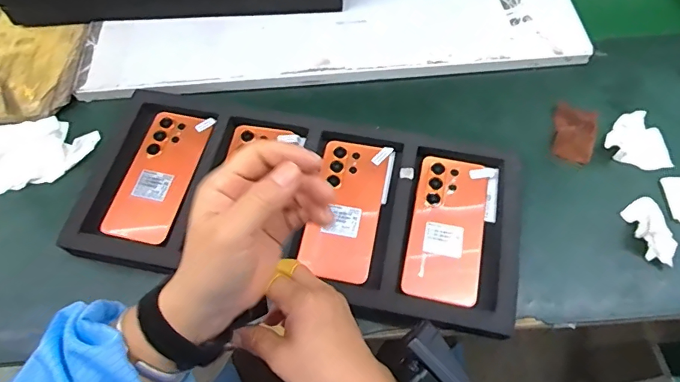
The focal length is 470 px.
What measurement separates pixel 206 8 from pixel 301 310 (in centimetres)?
50.7

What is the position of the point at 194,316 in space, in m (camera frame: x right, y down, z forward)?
(-0.094, 0.081, 0.300)

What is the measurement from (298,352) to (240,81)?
38.7 centimetres

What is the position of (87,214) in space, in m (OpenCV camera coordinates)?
(-0.282, 0.026, 0.522)

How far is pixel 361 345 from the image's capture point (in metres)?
0.37

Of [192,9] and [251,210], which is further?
[192,9]

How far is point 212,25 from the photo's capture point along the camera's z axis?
676mm

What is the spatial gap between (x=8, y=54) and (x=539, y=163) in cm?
73.8

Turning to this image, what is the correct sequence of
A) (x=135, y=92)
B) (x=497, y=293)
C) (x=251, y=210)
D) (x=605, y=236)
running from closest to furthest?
(x=251, y=210)
(x=497, y=293)
(x=605, y=236)
(x=135, y=92)

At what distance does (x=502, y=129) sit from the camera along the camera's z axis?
23.25 inches

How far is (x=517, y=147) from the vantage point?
0.58m

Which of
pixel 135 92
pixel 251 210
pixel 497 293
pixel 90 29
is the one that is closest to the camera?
pixel 251 210

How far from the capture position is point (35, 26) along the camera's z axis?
0.68 meters

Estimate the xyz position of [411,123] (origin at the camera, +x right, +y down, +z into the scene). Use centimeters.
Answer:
(9.1, -8.6, 59.6)

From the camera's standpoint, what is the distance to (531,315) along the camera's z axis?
0.49 metres

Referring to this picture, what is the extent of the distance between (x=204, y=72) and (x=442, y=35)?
329 millimetres

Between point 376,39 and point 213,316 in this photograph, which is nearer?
point 213,316

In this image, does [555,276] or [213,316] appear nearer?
[213,316]

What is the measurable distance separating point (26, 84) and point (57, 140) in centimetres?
11.2

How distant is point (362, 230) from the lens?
519 millimetres

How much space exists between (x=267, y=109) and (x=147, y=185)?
0.17 metres

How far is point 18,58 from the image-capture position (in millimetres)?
657

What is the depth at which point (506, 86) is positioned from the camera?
0.61 m
